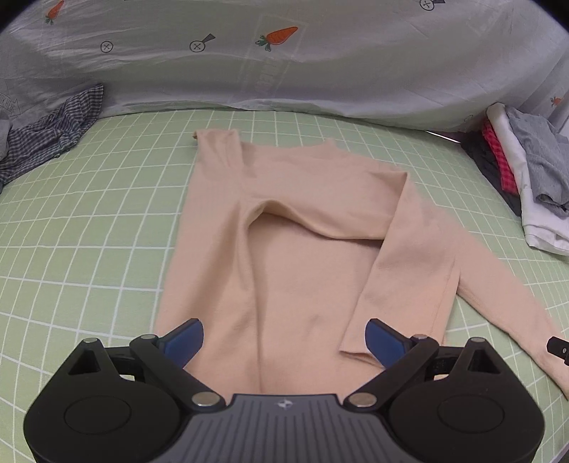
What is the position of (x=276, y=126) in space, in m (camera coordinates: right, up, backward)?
(-0.013, 0.227, -0.411)

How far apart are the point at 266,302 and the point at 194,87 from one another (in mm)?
440

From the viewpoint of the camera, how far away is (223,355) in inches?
7.16

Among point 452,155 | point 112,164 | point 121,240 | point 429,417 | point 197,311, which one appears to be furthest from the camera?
point 452,155

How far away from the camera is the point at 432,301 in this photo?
243 mm

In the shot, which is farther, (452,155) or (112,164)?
(452,155)

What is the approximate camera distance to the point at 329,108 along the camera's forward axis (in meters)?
0.442

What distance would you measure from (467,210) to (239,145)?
36.8 centimetres

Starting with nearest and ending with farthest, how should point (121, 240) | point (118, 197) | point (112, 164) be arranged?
point (121, 240)
point (118, 197)
point (112, 164)

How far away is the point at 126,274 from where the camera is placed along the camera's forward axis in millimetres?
224

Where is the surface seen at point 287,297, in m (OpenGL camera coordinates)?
(0.003, -0.032, -0.227)

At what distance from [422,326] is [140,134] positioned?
0.492 metres

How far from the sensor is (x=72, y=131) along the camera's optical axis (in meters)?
0.349

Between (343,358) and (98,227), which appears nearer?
(343,358)

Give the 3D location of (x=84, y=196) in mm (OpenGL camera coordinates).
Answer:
(-268, 86, -277)

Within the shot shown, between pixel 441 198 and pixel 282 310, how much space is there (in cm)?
31.7

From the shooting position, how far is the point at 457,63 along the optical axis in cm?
31.9

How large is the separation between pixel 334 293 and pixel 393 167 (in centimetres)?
26.2

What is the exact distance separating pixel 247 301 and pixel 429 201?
30.6cm

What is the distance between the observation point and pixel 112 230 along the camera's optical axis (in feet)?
0.825

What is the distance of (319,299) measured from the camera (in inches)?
9.01

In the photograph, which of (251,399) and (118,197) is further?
(118,197)

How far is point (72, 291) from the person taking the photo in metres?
0.204
